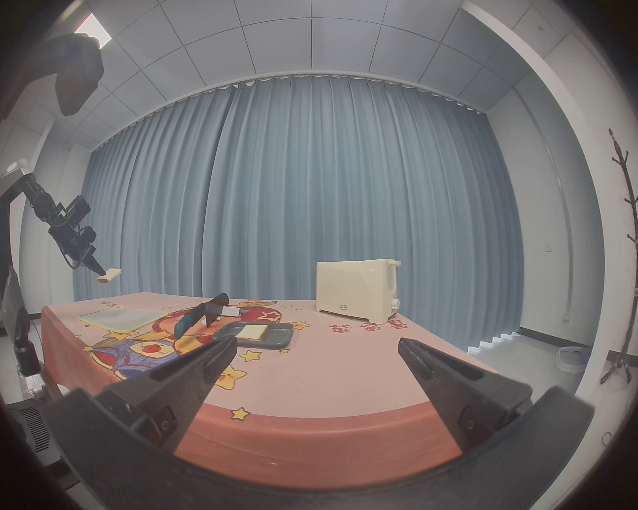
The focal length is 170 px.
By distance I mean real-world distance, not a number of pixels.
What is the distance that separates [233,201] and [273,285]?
72.0 cm

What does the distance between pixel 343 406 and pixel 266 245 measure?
117.4 centimetres

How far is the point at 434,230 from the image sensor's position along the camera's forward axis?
1253mm

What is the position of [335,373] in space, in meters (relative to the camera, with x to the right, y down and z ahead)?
(0.025, 0.168, 0.217)

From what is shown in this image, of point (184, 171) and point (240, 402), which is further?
point (184, 171)

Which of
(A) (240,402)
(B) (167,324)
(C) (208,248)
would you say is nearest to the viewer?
(A) (240,402)

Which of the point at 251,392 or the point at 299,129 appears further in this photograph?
the point at 299,129

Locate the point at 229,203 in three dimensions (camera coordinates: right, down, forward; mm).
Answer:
(-690, -404, 1224)

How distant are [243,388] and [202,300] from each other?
60.7 cm

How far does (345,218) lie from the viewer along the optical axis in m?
1.250

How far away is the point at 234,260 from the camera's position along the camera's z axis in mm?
1224

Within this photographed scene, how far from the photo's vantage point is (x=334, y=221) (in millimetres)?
1232

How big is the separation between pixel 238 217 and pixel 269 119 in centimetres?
96.6

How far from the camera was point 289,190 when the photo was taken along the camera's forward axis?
1.253m

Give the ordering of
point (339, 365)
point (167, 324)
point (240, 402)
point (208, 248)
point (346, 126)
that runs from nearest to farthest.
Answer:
point (240, 402) < point (339, 365) < point (167, 324) < point (208, 248) < point (346, 126)

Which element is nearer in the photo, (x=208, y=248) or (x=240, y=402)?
(x=240, y=402)

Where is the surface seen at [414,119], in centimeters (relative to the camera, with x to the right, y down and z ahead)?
(95.4, -136.2, 130.5)

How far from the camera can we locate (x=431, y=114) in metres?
1.308

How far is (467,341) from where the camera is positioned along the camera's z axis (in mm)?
1220

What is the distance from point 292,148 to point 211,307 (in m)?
1.355

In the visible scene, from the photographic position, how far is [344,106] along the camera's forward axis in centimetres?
130.9

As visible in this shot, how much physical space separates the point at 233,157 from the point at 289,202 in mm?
669

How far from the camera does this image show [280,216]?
122.2 centimetres
